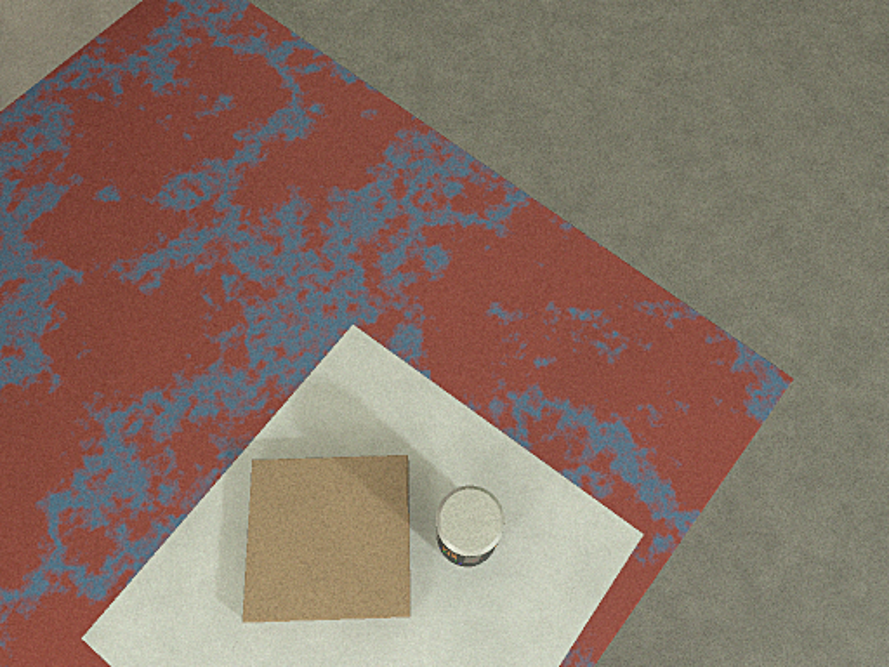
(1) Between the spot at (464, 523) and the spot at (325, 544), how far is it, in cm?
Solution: 17
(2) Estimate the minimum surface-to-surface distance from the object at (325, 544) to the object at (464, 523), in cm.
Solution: 3
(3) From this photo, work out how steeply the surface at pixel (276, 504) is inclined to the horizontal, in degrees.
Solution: 0
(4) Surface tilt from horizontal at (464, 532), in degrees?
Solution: 0
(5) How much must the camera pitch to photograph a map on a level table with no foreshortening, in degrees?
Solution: 22
